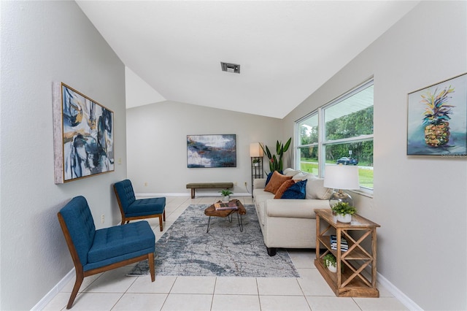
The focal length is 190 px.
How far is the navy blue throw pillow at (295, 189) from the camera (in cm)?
266.2
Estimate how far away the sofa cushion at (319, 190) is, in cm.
248.6
